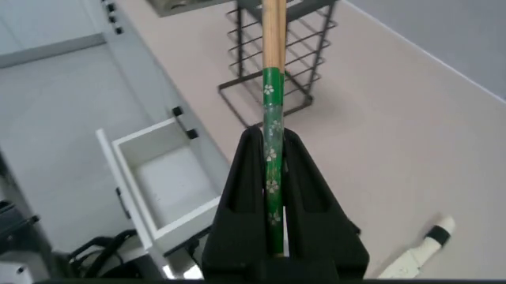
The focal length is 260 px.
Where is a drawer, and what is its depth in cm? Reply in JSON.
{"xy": [168, 162], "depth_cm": 86.1}
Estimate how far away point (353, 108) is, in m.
0.509
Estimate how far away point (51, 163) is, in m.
1.245
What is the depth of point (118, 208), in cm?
114.2
